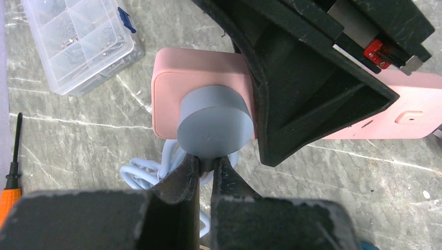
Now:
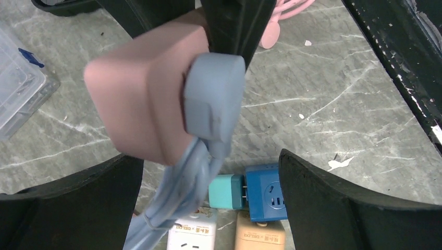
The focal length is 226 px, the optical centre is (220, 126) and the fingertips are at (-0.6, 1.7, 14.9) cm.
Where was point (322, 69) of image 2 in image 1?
out of view
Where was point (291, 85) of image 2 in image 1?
[427, 149]
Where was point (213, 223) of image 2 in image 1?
out of view
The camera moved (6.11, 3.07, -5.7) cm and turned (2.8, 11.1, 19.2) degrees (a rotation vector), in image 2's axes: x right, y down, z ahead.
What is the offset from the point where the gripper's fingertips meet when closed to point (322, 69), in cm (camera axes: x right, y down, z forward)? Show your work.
Same point in image 1: out of view, so can't triangulate
Depth ≈ 32.1 cm
Right of the camera ≈ 14.7 cm
Down from the camera ≈ -8.2 cm
Offset = (right, down, depth) − fingertips = (14.7, -8.2, 32.1) − (-0.6, 1.7, 14.9) = (15.3, -9.9, 17.2) cm
Between the fingers? no
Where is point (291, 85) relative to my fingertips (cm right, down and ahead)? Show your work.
Same point in image 1: (427, 149)
Lens distortion: small
Corrected for the turn = (427, 149) rotated by (-2.8, -11.1, -19.2) degrees = (357, 103)
Parallax in x = 357 − 291 = 66 px
Pixels from centre = 357 − 220 = 137 px
Depth = (focal length × move right − pixels from centre × move ahead) / parallax = (226 × 6.11 − 137 × (-5.7)) / 66 = (1380.86 − (-780.9)) / 66 = 2161.76 / 66 = 32.8 cm
Right of the camera = (x − centre x) × depth / focal length = (291 − 220) × 32.8 / 226 = 10.3 cm
Down from the camera = (y − centre y) × depth / focal length = (85 − 126) × 32.8 / 226 = -6.0 cm
Offset = (right, down, depth) − fingertips = (10.3, -6.0, 32.8) − (-0.6, 1.7, 14.9) = (10.9, -7.7, 17.9) cm
Between the fingers? no
